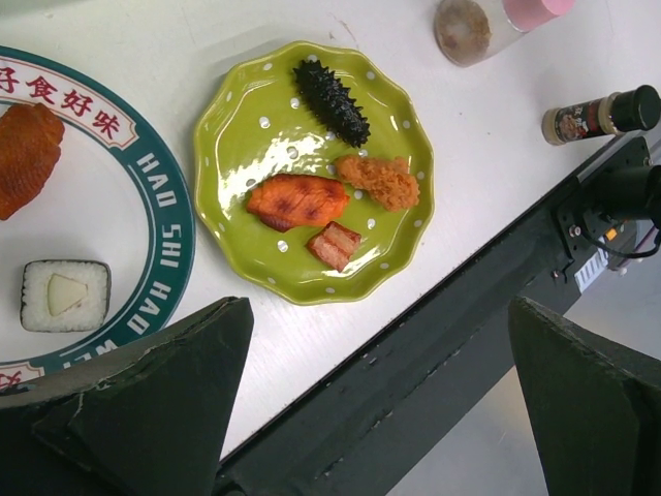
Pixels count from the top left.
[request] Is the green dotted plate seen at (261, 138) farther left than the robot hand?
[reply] yes
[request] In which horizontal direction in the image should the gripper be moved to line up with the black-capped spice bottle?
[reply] right
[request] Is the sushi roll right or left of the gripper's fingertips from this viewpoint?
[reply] left
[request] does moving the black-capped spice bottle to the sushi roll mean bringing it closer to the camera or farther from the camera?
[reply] closer
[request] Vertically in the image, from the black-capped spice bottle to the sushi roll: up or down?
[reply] down
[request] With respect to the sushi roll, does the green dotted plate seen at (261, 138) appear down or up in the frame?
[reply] up
